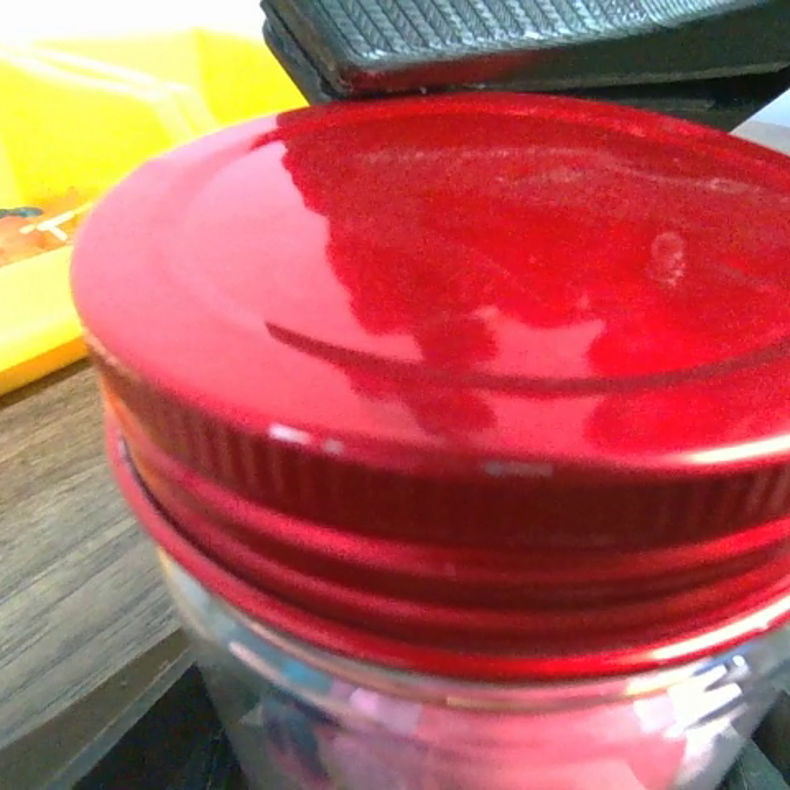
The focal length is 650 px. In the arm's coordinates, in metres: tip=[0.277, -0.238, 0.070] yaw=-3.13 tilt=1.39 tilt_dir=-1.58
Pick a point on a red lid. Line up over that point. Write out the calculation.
Red lid: at (492, 385)
Spot straight below the gripper: (473, 635)
Offset right in the image ≈ -0.004 m
Offset up in the image ≈ -0.021 m (measured in the arm's xy plane; from this camera angle, the point appears above the landing spot)
Image right, in the arm's axes = (cos(yaw), sin(yaw)) = (cos(-3.13), sin(-3.13)) = (-1.000, -0.012)
Image up, in the arm's axes = (-sin(yaw), cos(yaw)) = (0.012, -1.000)
Move = offset right · image right + offset up · image up = -0.004 · (-1.000, -0.012) + (-0.021) · (0.012, -1.000) = (0.004, 0.021) m
Target = tip + move = (0.277, -0.238) + (0.004, 0.021) = (0.281, -0.217) m
Length of the move = √(0.004² + 0.021²) = 0.021 m
Lined up before moving (within 0.02 m)? 0.021 ≥ 0.02, so no
